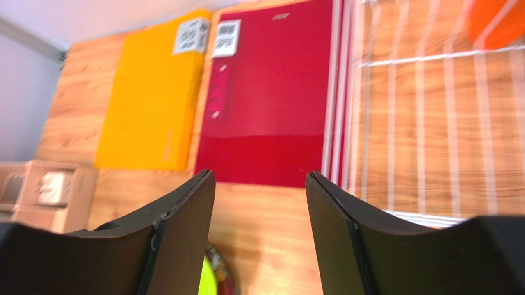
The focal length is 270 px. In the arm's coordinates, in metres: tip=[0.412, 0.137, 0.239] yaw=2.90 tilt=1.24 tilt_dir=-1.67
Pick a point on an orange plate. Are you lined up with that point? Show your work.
Orange plate: at (499, 21)
Spot straight below the gripper: (324, 210)
Offset right in the image: about 0.203 m
Offset up in the image: about 0.178 m
Image right, in the arm's axes = (cos(yaw), sin(yaw)) = (cos(2.90), sin(2.90)) = (-0.971, 0.239)
Image up, in the arm's axes = (-sin(yaw), cos(yaw)) = (-0.239, -0.971)
Move = offset right * image right + offset up * image up = 0.203 * (-0.971, 0.239) + 0.178 * (-0.239, -0.971) = (-0.240, -0.124) m
Goal = tip + move = (0.412, 0.137) + (-0.240, -0.124) = (0.172, 0.013) m
Length of the move = sqrt((-0.240)^2 + (-0.124)^2) = 0.270 m
Lined up (within 0.02 m)? 0.270 >= 0.02, so no
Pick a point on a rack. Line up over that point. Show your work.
Rack: at (419, 123)
Spot straight below the gripper: (324, 210)
Offset right in the image: about 0.126 m
Offset up in the image: about 0.100 m
Image right, in the arm's axes = (cos(yaw), sin(yaw)) = (cos(2.90), sin(2.90)) = (-0.971, 0.239)
Image up, in the arm's axes = (-sin(yaw), cos(yaw)) = (-0.239, -0.971)
Move = offset right * image right + offset up * image up = 0.126 * (-0.971, 0.239) + 0.100 * (-0.239, -0.971) = (-0.146, -0.067) m
Goal = tip + move = (0.412, 0.137) + (-0.146, -0.067) = (0.266, 0.070) m
Length of the move = sqrt((-0.146)^2 + (-0.067)^2) = 0.161 m
Lined up before the move (within 0.02 m)? 0.161 >= 0.02, so no
